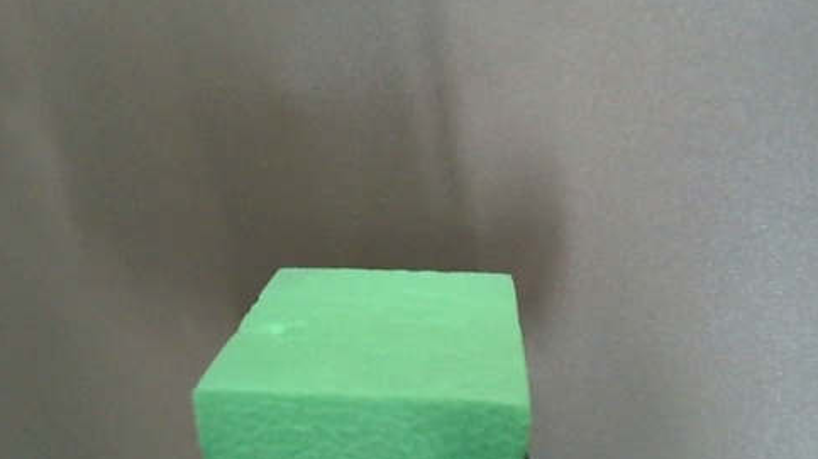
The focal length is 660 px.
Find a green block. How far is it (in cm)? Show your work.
Location: (361, 410)
Opposite edges: (202, 450), (525, 450)
Apparent size = 525 - 202 = 323 px
Real size ~ 5.8 cm
Depth = focal length * real size / apparent size = 660 * 5.8 / 323 = 11.9 cm
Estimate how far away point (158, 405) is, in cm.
22.3
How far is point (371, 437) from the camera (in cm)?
11.5
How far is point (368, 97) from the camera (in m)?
0.18
